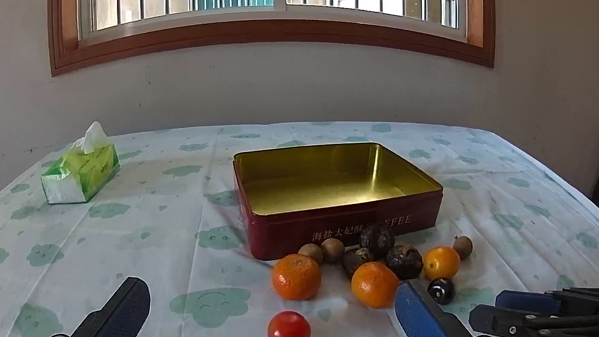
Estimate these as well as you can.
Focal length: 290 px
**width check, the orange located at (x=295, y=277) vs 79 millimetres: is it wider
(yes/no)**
no

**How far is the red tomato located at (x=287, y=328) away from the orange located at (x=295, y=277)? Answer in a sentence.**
I get 50 millimetres.

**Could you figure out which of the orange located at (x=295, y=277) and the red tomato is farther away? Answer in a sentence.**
The orange is further away.

